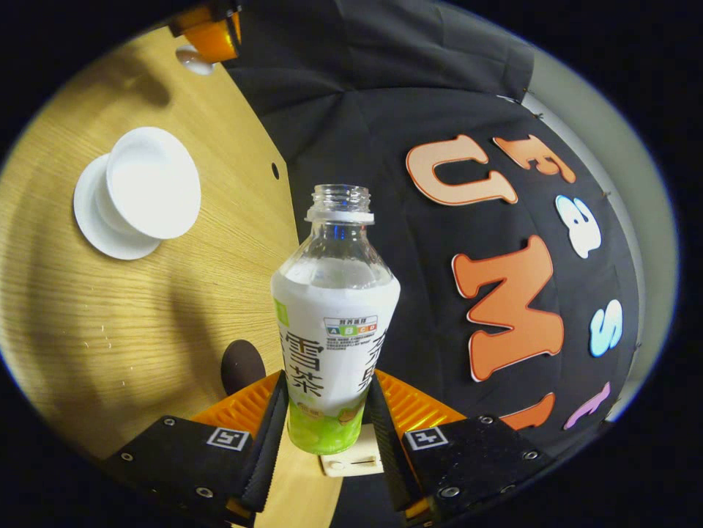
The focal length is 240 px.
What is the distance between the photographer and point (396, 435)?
70 mm

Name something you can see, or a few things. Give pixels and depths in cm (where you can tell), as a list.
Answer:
- tilted bottle [335,323]: 8.5 cm
- open teacup [151,182]

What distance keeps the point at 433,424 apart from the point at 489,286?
52.8cm

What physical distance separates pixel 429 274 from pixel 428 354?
0.215m

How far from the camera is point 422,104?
1.995 ft

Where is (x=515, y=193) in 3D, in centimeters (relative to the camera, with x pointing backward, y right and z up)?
(-55.2, 50.0, 23.8)

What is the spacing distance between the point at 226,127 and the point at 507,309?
2.530ft

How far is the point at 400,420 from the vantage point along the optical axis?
0.267ft

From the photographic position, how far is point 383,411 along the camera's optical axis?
0.091m

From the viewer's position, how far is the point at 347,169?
627mm

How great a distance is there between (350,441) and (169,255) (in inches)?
9.60

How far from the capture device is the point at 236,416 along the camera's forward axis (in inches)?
2.92

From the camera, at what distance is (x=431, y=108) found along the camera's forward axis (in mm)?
609

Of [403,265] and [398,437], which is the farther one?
[403,265]

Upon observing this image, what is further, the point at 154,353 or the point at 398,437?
the point at 154,353

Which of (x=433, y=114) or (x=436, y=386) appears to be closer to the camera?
(x=436, y=386)

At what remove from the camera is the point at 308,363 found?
9.4 centimetres

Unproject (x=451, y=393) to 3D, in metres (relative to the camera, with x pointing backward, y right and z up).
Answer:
(-0.450, 0.253, -0.347)
